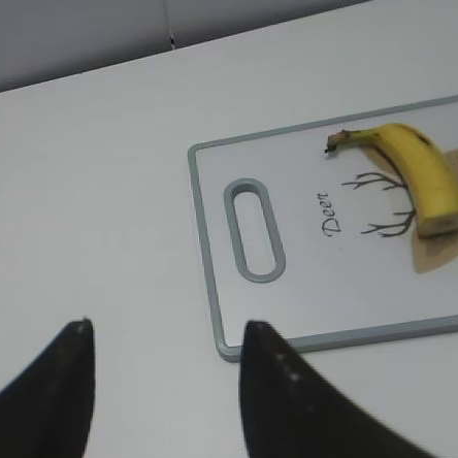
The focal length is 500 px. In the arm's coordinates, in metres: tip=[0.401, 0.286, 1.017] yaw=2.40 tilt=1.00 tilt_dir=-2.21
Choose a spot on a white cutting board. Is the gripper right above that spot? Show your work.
White cutting board: at (348, 288)
Where the gripper would land: below the image
Error right in the image ≈ 0.108 m
Error up in the image ≈ 0.150 m
Image right, in the arm's axes = (cos(yaw), sin(yaw)) = (cos(2.40), sin(2.40)) = (-0.737, 0.675)
Image up, in the arm's axes = (-sin(yaw), cos(yaw)) = (-0.675, -0.737)
Move = error right × image right + error up × image up = 0.108 × (-0.737, 0.675) + 0.150 × (-0.675, -0.737) = (-0.181, -0.038) m
Goal = tip + move = (0.401, 0.286) + (-0.181, -0.038) = (0.220, 0.248) m
Length of the move = √((-0.181)² + (-0.038)²) = 0.185 m
Lined up (within 0.02 m)? 0.185 ≥ 0.02, so no
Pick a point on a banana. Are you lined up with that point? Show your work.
Banana: at (435, 190)
Where the gripper would land: below the image
Error right in the image ≈ 0.178 m
Error up in the image ≈ 0.209 m
Image right, in the arm's axes = (cos(yaw), sin(yaw)) = (cos(2.40), sin(2.40)) = (-0.737, 0.675)
Image up, in the arm's axes = (-sin(yaw), cos(yaw)) = (-0.675, -0.737)
Move = error right × image right + error up × image up = 0.178 × (-0.737, 0.675) + 0.209 × (-0.675, -0.737) = (-0.272, -0.034) m
Goal = tip + move = (0.401, 0.286) + (-0.272, -0.034) = (0.129, 0.252) m
Length of the move = √((-0.272)² + (-0.034)²) = 0.274 m
Lined up (within 0.02 m)? 0.274 ≥ 0.02, so no
